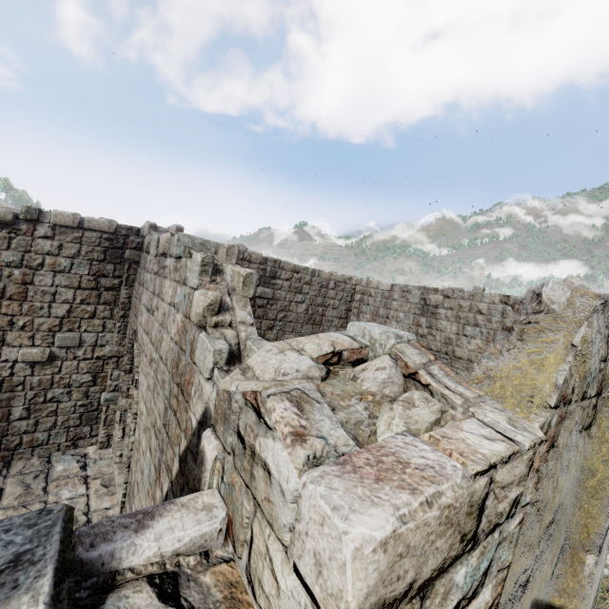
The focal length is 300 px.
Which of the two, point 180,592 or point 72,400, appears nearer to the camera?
point 180,592

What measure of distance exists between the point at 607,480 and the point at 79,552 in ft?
18.0

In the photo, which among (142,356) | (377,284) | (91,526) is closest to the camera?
(91,526)

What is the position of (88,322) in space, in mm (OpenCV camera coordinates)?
(-6243, 508, 8781)

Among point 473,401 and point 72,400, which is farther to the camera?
point 72,400

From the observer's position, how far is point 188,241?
4809 mm

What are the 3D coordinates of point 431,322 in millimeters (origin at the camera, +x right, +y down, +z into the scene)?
(4807, 666, 11523)

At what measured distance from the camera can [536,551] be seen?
2932 mm

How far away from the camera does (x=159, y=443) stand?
4664mm

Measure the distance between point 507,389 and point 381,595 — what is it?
2467 millimetres

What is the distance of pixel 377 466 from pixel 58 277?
10.0 m

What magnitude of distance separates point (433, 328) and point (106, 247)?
11159 mm

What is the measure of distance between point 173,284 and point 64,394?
6.76 m

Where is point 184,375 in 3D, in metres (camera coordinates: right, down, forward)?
(-1.50, 0.88, 3.79)

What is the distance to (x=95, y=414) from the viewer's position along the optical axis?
934 centimetres

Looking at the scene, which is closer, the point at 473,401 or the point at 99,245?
the point at 473,401

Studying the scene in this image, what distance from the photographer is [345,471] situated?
1.03 meters

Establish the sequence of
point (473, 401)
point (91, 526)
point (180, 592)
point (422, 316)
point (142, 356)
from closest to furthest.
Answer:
1. point (180, 592)
2. point (91, 526)
3. point (473, 401)
4. point (142, 356)
5. point (422, 316)

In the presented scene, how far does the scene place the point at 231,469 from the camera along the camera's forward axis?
63.1 inches

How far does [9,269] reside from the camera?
7.69 metres

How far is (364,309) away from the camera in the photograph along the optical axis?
14.4 metres

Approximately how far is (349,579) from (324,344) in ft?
4.39

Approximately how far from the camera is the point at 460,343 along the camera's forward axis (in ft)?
34.7
